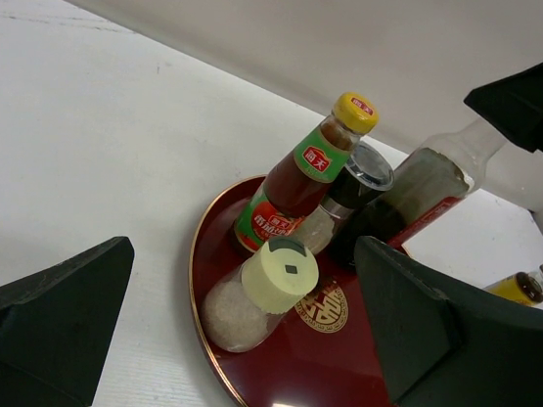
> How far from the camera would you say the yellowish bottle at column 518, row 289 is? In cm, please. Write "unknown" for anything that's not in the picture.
41.8 cm
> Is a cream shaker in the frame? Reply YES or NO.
YES
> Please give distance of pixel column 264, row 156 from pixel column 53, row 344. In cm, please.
42.9 cm
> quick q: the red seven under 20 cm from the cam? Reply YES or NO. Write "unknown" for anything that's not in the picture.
unknown
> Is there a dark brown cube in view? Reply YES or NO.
NO
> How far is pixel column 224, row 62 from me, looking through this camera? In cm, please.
60.2 cm
